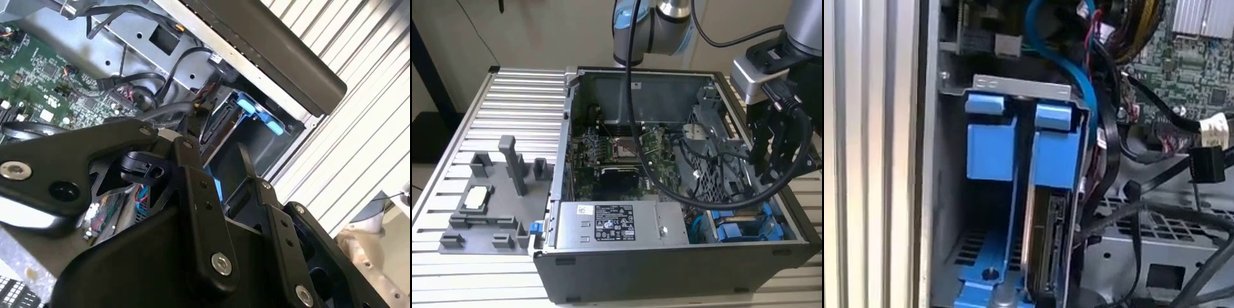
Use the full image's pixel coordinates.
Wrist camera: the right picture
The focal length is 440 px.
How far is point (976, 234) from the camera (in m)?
0.315
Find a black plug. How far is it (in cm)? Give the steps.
Position in the image: (1209, 166)
Edge pixels: (1206, 146), (1208, 182)
Span in pixels = √((1208 - 1206)² + (182 - 146)²) = 36 px
Actual span ≈ 1.4 cm
Depth = focal length × actual span / span in pixels = 440 × 1.4 / 36 = 17.1 cm
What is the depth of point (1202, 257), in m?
0.283
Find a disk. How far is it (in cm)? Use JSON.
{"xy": [1050, 242], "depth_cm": 22.3}
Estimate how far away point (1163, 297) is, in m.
0.282
